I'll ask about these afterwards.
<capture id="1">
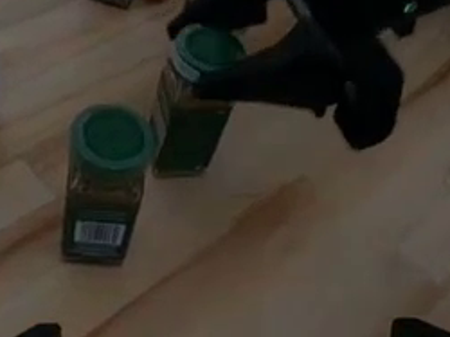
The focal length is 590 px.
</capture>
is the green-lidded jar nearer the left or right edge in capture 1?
Left
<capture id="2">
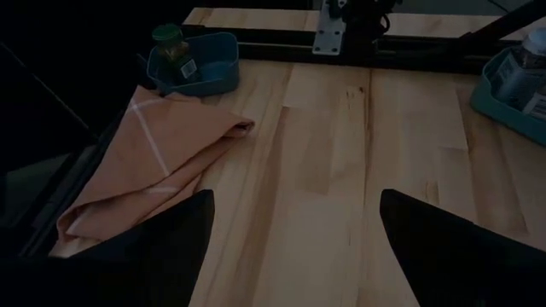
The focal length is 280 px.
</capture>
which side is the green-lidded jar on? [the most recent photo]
Left
